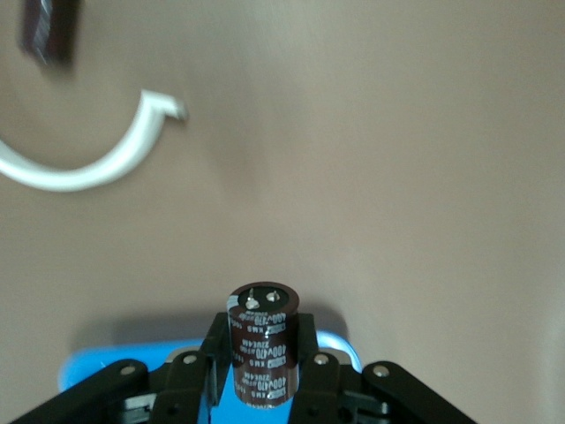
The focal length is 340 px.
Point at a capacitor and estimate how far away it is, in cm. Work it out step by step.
Position in the image: (263, 351)
Opposite edges: (263, 282), (263, 407)
Size in the image = 407 - 282 = 125 px
Physical size ~ 5.1 cm
Depth = focal length * physical size / size in the image = 340 * 5.1 / 125 = 13.9 cm
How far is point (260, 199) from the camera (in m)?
0.296
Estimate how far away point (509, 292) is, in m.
0.315
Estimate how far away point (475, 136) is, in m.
0.287
